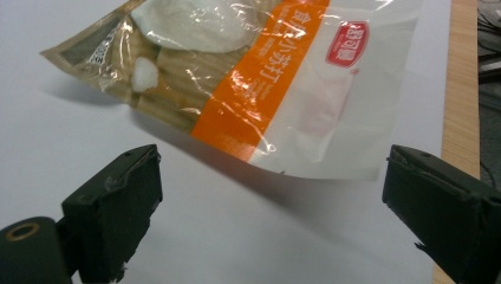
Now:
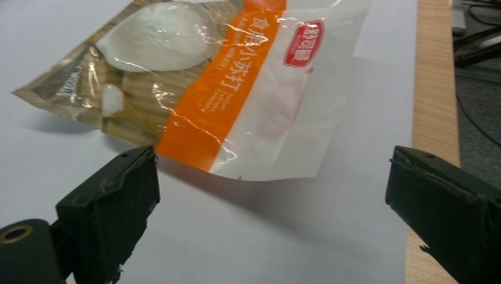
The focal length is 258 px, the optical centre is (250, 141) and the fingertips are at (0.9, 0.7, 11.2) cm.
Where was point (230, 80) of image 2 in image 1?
[270, 71]
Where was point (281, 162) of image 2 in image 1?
[328, 161]
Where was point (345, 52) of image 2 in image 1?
[395, 58]
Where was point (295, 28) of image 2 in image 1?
[338, 27]
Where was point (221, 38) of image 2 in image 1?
[260, 26]
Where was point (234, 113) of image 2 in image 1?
[274, 104]
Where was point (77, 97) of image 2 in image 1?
[106, 67]
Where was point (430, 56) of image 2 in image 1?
[457, 73]
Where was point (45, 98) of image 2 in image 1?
[72, 64]
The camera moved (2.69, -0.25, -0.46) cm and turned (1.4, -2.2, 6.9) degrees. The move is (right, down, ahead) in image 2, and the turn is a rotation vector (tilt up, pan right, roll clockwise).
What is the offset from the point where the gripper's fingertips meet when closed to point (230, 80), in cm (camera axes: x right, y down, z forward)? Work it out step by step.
Same point in image 1: (270, 71)
Lens distortion: small
Corrected for the turn = (270, 71) rotated by (-1.4, 2.2, -6.9) degrees = (272, 75)
Disparity in x = 272 - 230 = 42 px
Pixels from centre = 272 - 250 = 22 px
Depth = (focal length * move right - pixels from centre * move ahead) / disparity = (258 * 2.69 - 22 * (-0.46)) / 42 = (694.02 - (-10.12)) / 42 = 704.14 / 42 = 16.8 cm
Right of the camera = (x - centre x) * depth / focal length = (230 - 250) * 16.8 / 258 = -1.3 cm
Down from the camera = (y - centre y) * depth / focal length = (80 - 141) * 16.8 / 258 = -4.0 cm
From the fingertips = (right, down, depth) - fingertips = (-1.3, -4.0, 16.8) - (0.9, 0.7, 11.2) = (-2.2, -4.7, 5.6) cm
Would closing now pinch that exact spot? no
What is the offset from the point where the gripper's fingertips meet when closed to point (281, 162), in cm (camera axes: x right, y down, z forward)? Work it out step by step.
Same point in image 1: (328, 161)
Lens distortion: small
Corrected for the turn = (328, 161) rotated by (-1.4, 2.2, -6.9) degrees = (341, 157)
Disparity in x = 341 - 281 = 60 px
Pixels from centre = 341 - 250 = 91 px
Depth = (focal length * move right - pixels from centre * move ahead) / disparity = (258 * 2.69 - 91 * (-0.46)) / 60 = (694.02 - (-41.86)) / 60 = 735.88 / 60 = 12.3 cm
Right of the camera = (x - centre x) * depth / focal length = (281 - 250) * 12.3 / 258 = 1.5 cm
Down from the camera = (y - centre y) * depth / focal length = (162 - 141) * 12.3 / 258 = 1.0 cm
From the fingertips = (right, down, depth) - fingertips = (1.5, 1.0, 12.3) - (0.9, 0.7, 11.2) = (0.6, 0.3, 1.1) cm
Would closing now pinch that exact spot? maybe
